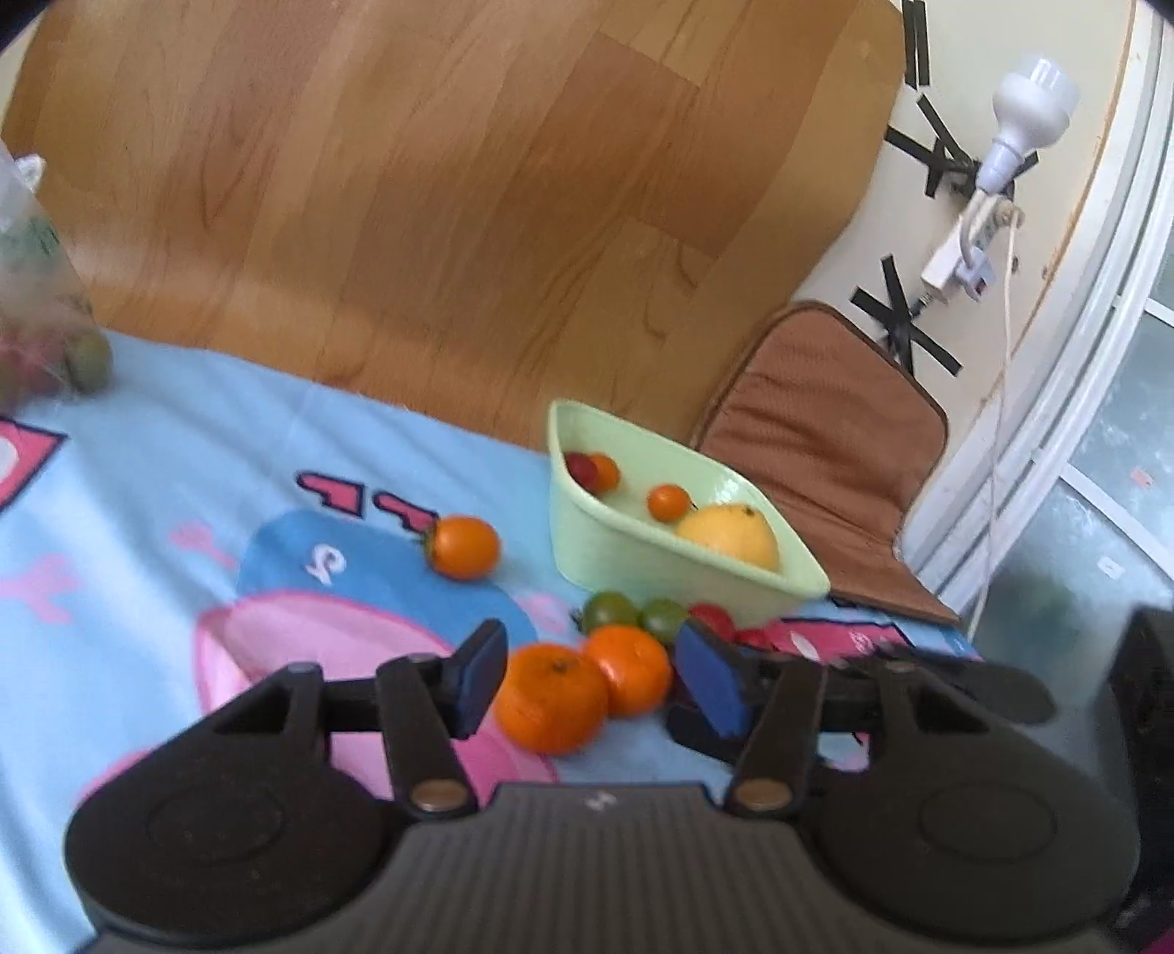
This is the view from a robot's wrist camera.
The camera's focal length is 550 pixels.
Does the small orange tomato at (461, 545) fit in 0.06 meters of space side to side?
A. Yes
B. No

A. Yes

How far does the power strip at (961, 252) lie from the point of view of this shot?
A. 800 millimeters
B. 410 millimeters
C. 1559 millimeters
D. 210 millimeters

B. 410 millimeters

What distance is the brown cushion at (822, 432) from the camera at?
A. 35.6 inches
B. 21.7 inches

B. 21.7 inches

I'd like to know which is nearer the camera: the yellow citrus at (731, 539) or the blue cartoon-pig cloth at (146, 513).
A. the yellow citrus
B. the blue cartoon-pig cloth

B. the blue cartoon-pig cloth

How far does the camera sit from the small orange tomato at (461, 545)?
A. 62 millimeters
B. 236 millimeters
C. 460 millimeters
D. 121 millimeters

B. 236 millimeters

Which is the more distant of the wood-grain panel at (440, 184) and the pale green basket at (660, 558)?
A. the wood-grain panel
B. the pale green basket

A. the wood-grain panel

